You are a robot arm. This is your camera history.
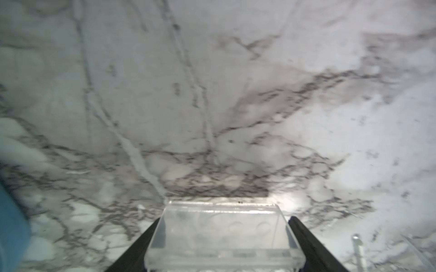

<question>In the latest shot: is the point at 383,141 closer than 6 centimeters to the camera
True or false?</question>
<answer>false</answer>
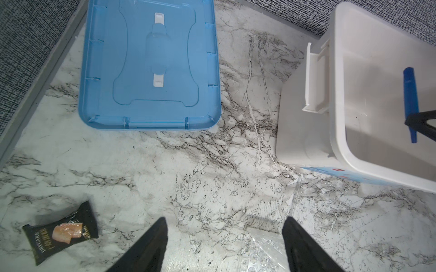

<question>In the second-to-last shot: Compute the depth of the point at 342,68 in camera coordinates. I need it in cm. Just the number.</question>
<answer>9.2</answer>
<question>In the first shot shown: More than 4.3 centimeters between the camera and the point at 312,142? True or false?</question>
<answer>true</answer>
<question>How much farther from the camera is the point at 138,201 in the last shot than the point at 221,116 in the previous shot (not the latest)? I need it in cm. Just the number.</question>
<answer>16.7</answer>
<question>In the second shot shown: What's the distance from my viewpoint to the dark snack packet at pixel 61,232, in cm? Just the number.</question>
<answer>21.0</answer>
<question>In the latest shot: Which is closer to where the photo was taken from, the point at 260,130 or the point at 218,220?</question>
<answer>point at 218,220</answer>
